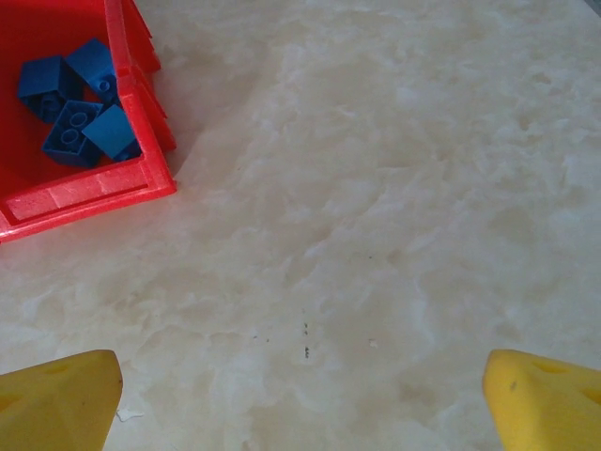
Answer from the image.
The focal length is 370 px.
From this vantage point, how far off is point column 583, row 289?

22.7 cm.

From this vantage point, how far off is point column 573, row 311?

22.2 cm.

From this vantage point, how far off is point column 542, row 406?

7.3 cm.

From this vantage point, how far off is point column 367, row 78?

30.6 cm.

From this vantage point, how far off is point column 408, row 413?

20.8 cm.

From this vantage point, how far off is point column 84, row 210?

24.0 cm.

